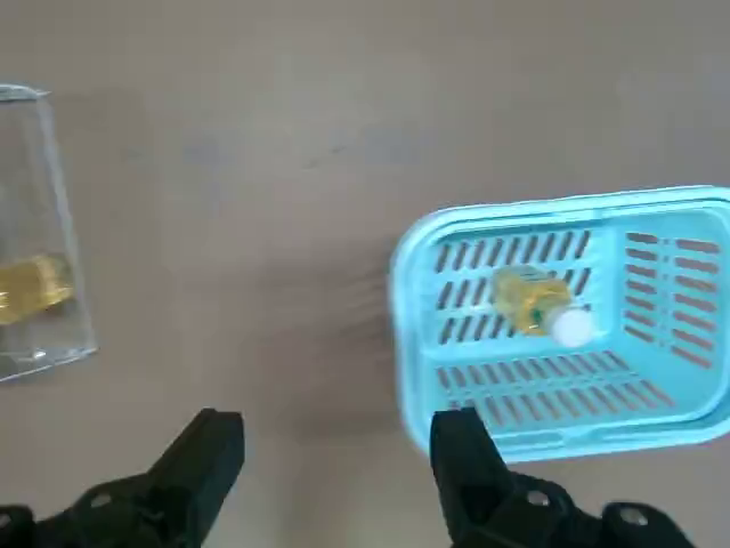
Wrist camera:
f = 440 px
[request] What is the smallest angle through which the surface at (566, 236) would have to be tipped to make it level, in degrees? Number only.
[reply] 2
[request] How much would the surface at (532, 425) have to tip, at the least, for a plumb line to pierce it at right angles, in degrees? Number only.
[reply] 80
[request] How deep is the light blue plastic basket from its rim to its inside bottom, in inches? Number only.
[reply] 7.0
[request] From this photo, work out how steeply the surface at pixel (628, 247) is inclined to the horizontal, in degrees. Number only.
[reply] 81
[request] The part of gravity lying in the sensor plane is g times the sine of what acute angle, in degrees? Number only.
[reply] 11
